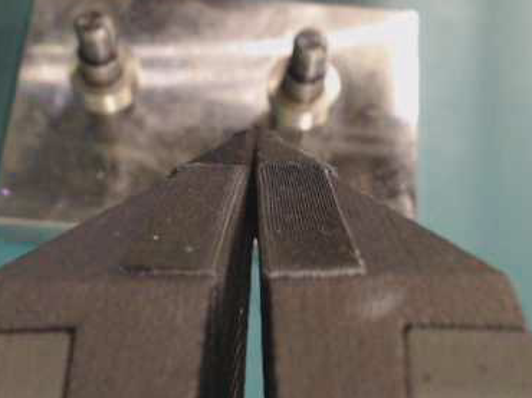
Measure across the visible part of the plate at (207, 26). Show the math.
Real size ≈ 14.6 cm
Edge pixels: (13, 101), (417, 131)
Size in the image = √((417 − 13)² + (131 − 101)²) = 405 px
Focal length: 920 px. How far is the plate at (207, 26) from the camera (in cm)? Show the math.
Distance from the camera = focal length × real size ÷ size in the image = 920 × 14.6 ÷ 405 = 33.2 cm
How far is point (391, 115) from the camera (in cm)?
33.6
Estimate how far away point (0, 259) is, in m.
0.327
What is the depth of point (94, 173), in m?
0.318
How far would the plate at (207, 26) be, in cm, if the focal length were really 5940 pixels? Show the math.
Distance from the camera = focal length × real size ÷ size in the image = 5940 × 14.6 ÷ 405 = 214.1 cm
